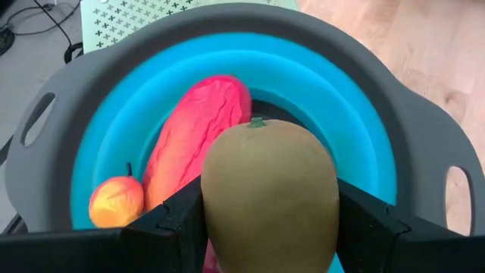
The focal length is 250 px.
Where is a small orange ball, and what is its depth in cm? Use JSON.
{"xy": [116, 201], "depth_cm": 13.3}
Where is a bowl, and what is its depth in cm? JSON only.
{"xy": [424, 144], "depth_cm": 11.6}
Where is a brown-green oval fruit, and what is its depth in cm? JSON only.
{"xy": [270, 189], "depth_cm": 7.1}
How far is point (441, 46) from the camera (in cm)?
38.9
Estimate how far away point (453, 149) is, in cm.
11.3
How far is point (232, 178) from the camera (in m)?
0.074
